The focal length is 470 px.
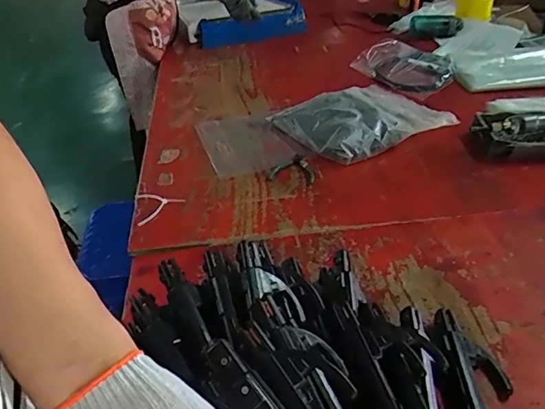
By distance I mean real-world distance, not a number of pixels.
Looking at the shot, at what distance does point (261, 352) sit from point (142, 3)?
4.303 feet

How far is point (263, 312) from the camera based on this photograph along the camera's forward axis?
0.554 metres

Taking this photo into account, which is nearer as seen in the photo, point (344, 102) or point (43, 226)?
point (43, 226)

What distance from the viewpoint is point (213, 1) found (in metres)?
1.477

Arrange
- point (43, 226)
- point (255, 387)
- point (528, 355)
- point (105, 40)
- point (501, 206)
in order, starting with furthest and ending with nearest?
point (105, 40) > point (501, 206) > point (528, 355) > point (255, 387) > point (43, 226)

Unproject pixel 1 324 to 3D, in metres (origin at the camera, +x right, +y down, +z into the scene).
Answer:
(-0.173, 0.077, 0.302)

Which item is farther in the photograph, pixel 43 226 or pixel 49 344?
pixel 43 226

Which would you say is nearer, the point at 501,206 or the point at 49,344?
the point at 49,344

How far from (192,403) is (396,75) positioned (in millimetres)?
1450

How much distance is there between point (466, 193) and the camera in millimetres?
953

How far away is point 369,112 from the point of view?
1128 mm

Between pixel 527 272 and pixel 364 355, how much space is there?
35.4 centimetres

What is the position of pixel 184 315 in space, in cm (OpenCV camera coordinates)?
(-11.1, 14.1, 60.2)

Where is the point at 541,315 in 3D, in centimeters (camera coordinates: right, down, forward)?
(38.8, 16.0, 68.4)

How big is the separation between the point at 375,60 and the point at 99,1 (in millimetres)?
889

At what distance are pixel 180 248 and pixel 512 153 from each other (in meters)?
0.731

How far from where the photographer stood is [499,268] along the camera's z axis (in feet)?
2.475

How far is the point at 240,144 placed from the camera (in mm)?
1128

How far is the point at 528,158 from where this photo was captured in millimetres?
1017

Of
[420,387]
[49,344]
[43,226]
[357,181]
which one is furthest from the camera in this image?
[357,181]

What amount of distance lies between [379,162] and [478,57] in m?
0.654

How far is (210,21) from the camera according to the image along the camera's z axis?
1.543 m

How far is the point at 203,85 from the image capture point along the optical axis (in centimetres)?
142.1
